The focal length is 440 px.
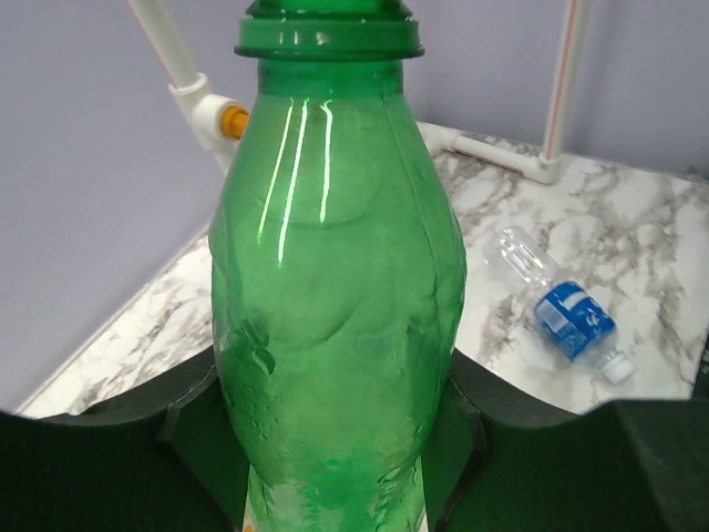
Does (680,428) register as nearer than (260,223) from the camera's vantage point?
Yes

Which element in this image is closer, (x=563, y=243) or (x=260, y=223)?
(x=260, y=223)

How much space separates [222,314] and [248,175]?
0.028 meters

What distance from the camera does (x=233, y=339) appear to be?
0.269 ft

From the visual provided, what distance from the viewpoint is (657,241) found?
0.572 m

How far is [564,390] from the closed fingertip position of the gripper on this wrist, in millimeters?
419

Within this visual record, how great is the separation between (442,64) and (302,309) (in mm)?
804

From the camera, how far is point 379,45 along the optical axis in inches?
2.52

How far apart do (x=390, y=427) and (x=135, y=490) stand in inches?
1.82

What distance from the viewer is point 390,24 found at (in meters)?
0.063

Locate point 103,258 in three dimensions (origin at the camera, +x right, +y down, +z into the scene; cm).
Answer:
(-37.6, -1.9, 63.6)

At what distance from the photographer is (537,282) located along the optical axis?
0.563 meters

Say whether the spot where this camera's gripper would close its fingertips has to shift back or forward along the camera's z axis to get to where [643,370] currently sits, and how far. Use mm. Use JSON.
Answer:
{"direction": "forward", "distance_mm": 325}

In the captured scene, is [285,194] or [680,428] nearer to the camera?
[680,428]

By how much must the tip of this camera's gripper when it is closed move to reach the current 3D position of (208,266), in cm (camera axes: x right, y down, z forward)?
(-23.3, -2.7, 54.5)

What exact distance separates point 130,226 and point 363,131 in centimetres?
68.1

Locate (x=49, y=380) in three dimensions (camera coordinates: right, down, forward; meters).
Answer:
(-0.443, 0.157, 0.616)

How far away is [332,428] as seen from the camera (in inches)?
3.29

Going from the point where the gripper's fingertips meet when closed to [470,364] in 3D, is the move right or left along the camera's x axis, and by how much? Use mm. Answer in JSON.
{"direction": "right", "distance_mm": 33}

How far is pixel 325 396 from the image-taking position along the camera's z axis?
0.080m

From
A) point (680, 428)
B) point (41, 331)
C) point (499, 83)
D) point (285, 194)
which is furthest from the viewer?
point (499, 83)

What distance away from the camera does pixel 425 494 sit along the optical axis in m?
0.116

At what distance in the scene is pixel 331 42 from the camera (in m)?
0.062

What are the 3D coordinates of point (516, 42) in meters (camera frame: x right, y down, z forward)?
(0.246, -0.355, 0.668)

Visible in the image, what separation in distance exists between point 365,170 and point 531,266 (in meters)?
0.559

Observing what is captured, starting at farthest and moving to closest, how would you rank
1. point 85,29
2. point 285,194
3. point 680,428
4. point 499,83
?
point 499,83 > point 85,29 > point 285,194 > point 680,428
